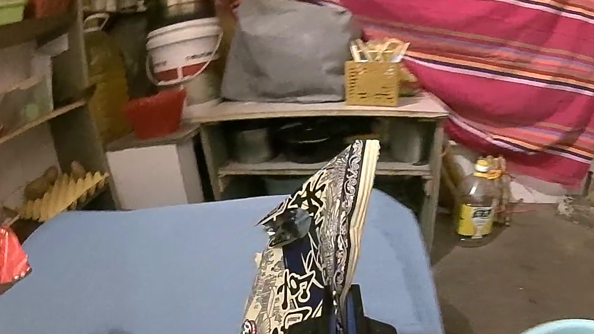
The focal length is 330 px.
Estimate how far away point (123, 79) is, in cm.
97.4
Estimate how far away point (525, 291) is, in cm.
99.0
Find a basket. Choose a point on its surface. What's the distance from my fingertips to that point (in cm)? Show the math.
Where the fingertips would meet: pixel (338, 306), depth ≈ 12.9 cm
Basket: pixel (370, 82), depth ≈ 87.9 cm
Ahead = object depth - fingertip depth = 87.9 - 12.9 = 75.0 cm
Right of the fingertips ≈ 9.6 cm
Down from the fingertips ≈ -41.8 cm
Total distance = √(ahead² + right² + down²) = √(75.0² + 9.6² + (-41.8)²) = 86.4 cm
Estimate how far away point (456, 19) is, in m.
1.038
